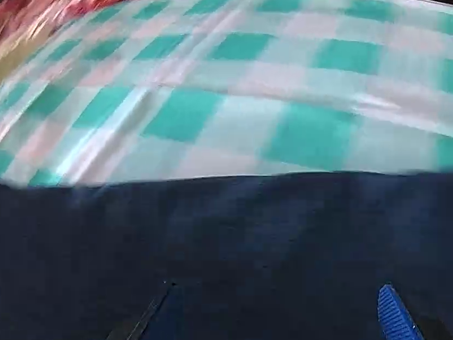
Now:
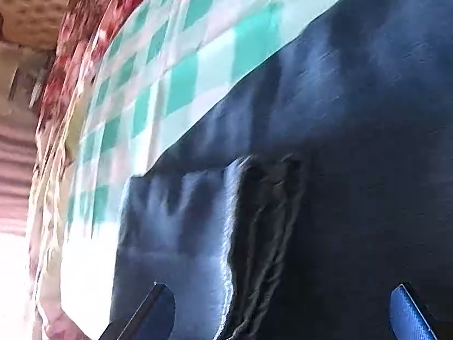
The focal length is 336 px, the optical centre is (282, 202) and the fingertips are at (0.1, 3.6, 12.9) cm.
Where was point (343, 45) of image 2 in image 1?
[440, 218]
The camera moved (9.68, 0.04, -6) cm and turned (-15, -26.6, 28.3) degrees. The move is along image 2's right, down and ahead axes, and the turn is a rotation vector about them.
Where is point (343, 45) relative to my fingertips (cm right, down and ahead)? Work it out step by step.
Same point in image 1: (440, 218)
Lens distortion: noticeable, but triangulation still works here
Without the rotation = (440, 218) rotated by (15, 26.6, -28.3) degrees = (677, -56)
Shift in x = 677 − 343 = 334 px
Pixels from centre = 677 − 282 = 395 px
Depth = (focal length × move right − pixels from centre × move ahead) ÷ shift = (336 × 9.68 − 395 × (-6)) ÷ 334 = (3252.48 − (-2370)) ÷ 334 = 5622.48 ÷ 334 = 16.8 cm
Right of the camera ≈ 3.3 cm
Down from the camera ≈ -8.6 cm
From the fingertips = (right, down, depth) − fingertips = (3.3, -8.6, 16.8) − (0.1, 3.6, 12.9) = (3.2, -12.2, 3.9) cm
Between the fingers? no
